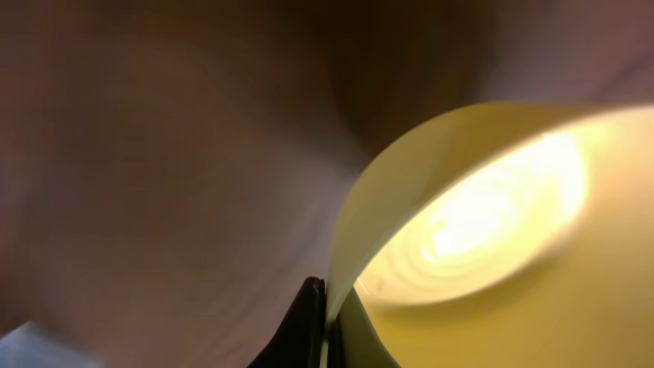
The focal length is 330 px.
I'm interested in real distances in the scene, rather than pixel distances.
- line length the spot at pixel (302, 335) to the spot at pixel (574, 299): 136 mm
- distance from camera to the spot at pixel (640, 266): 126 mm
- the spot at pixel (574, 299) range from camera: 138 mm
